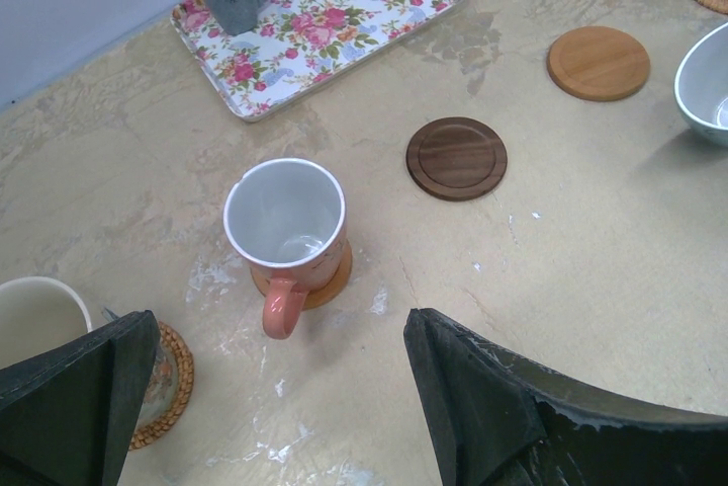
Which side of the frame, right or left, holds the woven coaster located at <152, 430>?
left

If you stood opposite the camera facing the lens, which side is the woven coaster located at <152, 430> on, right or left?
right

